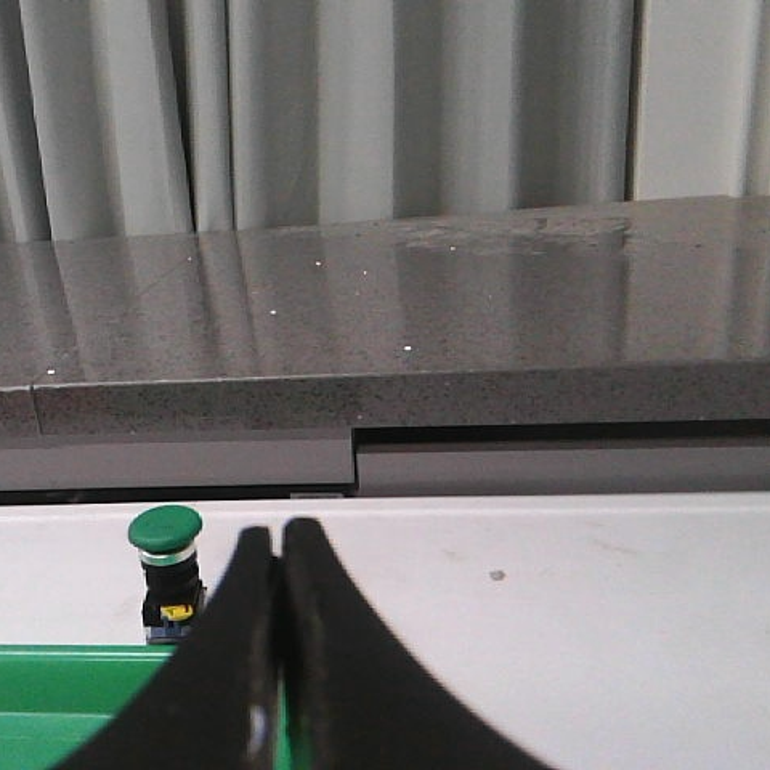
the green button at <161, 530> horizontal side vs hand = Left
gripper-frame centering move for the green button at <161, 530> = 0.06 m left, 0.15 m down
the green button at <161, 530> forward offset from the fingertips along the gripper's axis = 0.25 m
